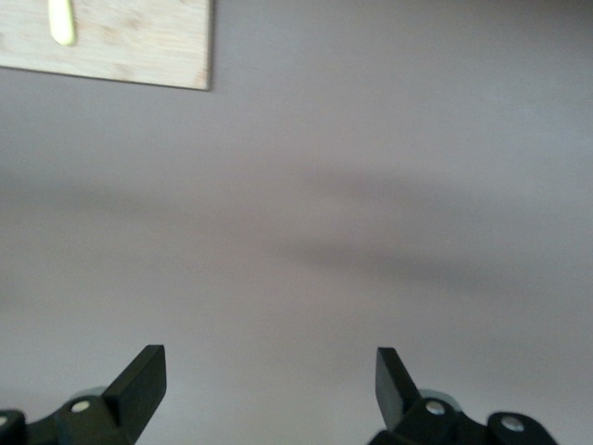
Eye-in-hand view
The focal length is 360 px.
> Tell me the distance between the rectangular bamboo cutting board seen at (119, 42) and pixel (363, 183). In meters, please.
0.336 meters
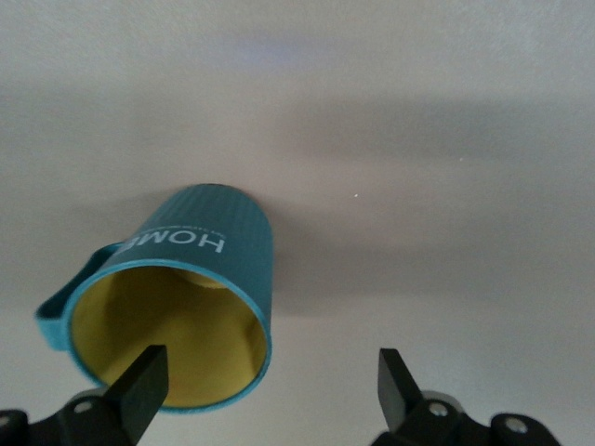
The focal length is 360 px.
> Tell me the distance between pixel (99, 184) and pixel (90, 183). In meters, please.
0.005 meters
